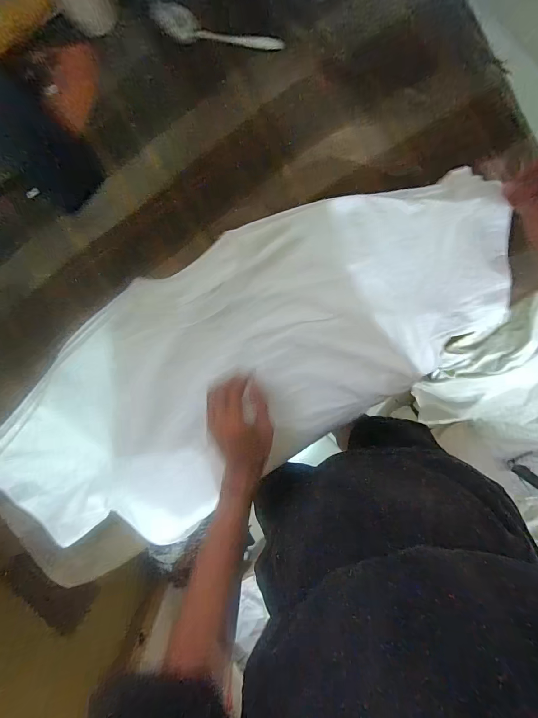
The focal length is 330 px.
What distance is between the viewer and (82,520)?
51.8cm

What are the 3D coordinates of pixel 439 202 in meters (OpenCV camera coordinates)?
(0.243, -0.222, 0.486)

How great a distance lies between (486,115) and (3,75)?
64.4cm

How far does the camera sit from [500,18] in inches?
20.80

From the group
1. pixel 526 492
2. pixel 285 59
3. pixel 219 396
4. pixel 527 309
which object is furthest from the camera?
pixel 526 492

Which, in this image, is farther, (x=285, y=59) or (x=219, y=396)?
(x=285, y=59)

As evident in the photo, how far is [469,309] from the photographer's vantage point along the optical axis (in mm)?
493

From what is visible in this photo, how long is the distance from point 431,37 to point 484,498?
0.63 meters

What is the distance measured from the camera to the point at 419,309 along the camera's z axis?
507 millimetres

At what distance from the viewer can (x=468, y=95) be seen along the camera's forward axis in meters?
0.49

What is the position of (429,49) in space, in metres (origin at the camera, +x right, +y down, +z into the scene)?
(0.225, -0.433, 0.484)

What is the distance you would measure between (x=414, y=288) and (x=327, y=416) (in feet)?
0.78

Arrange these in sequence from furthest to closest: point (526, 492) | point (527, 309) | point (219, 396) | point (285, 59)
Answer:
point (526, 492), point (527, 309), point (285, 59), point (219, 396)

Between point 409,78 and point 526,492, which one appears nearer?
point 409,78

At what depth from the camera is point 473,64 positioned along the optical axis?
48.4 centimetres

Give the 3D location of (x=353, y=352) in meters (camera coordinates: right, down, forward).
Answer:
(0.133, -0.008, 0.529)

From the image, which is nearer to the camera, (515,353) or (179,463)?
(179,463)

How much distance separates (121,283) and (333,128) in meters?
0.40

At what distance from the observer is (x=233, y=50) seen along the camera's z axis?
0.48 metres

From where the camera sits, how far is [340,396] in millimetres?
541

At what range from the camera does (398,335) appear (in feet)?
1.69

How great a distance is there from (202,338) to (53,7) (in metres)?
0.43

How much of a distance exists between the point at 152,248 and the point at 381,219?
13.91 inches
